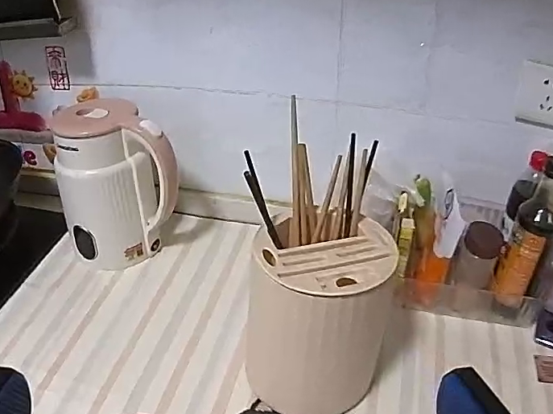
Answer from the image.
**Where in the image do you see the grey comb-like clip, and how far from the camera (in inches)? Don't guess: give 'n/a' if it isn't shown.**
n/a

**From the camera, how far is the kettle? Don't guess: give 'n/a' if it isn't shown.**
26.8 in

